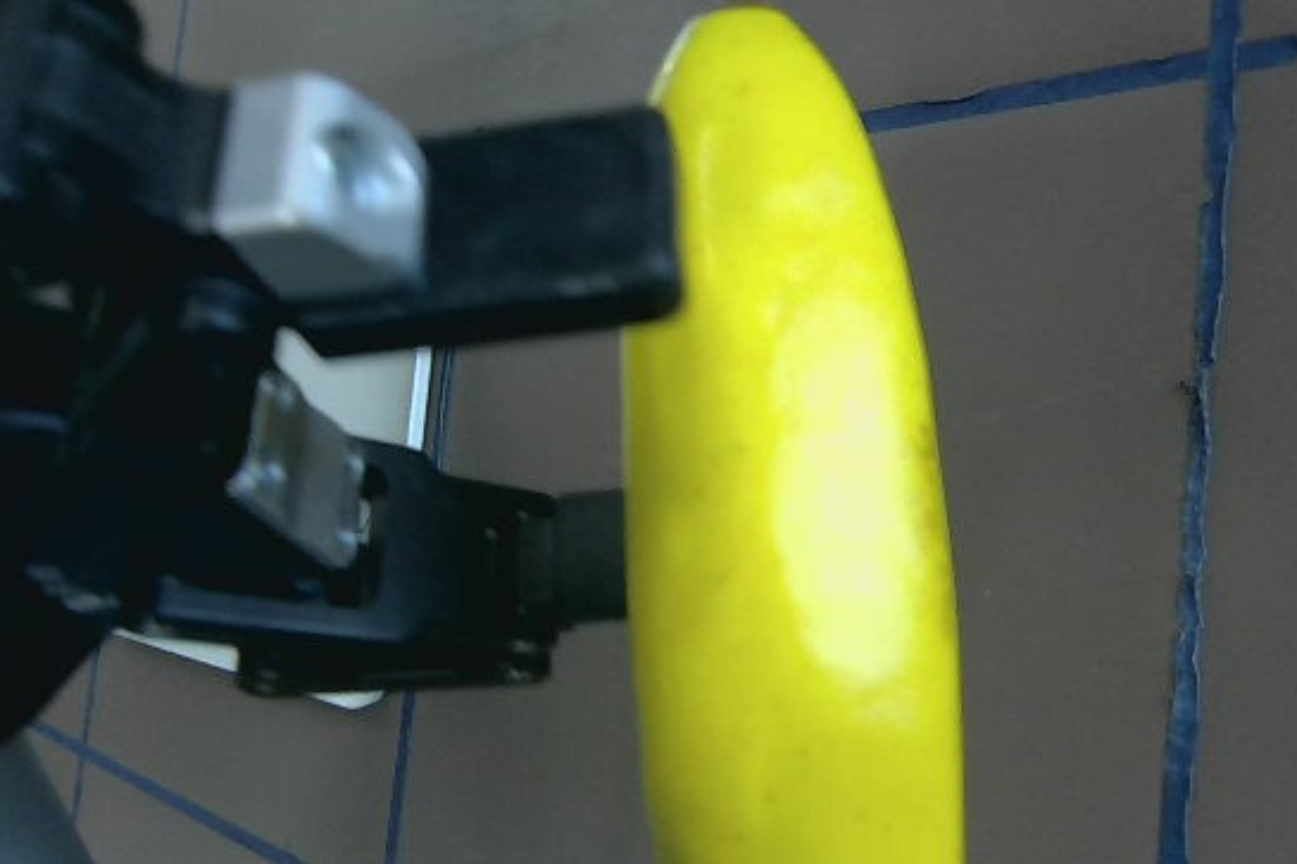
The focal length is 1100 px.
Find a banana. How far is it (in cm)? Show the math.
Location: (786, 524)
Edges: (626, 512), (942, 491)
Size in pixels = sqrt((942 - 626)^2 + (512 - 491)^2) = 317 px
Real size: about 3.6 cm
Depth = focal length * real size / size in pixels = 1100 * 3.6 / 317 = 12.5 cm
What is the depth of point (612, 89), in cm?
55.6
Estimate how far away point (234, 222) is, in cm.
11.9
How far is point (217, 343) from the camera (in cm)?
13.3
